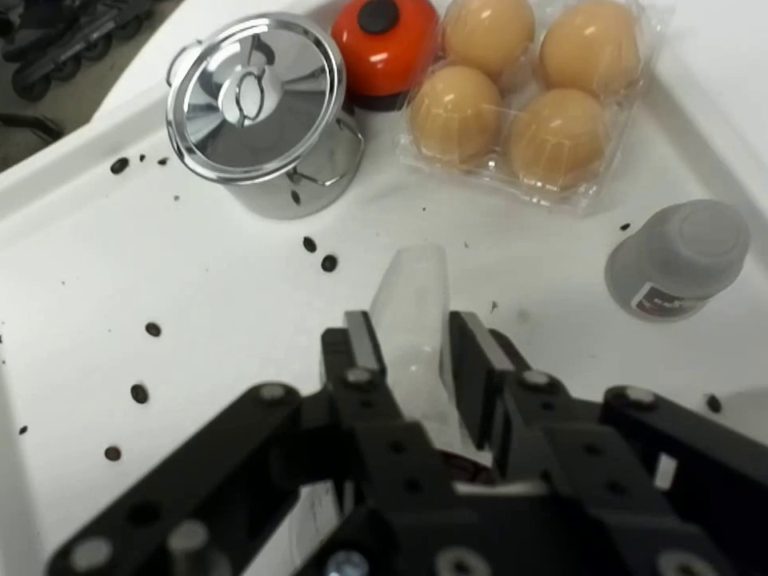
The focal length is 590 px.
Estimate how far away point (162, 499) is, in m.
0.09
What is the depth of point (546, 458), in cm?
9.8
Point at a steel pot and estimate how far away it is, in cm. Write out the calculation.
Pixel: (266, 137)
Edges: (172, 144), (343, 98)
Size in pixels = √((343 − 172)² + (144 − 98)²) = 177 px
Real size ≈ 9.3 cm
Distance from the camera = focal length × real size / size in pixels = 590 × 9.3 / 177 = 31.0 cm
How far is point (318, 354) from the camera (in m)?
0.33
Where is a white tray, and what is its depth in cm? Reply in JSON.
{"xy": [78, 257], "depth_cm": 39.4}
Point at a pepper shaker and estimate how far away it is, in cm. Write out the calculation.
Pixel: (674, 265)
Edges: (647, 220), (711, 297)
Size in pixels = √((711 − 647)² + (297 − 220)²) = 100 px
Real size ≈ 3.8 cm
Distance from the camera = focal length × real size / size in pixels = 590 × 3.8 / 100 = 22.4 cm
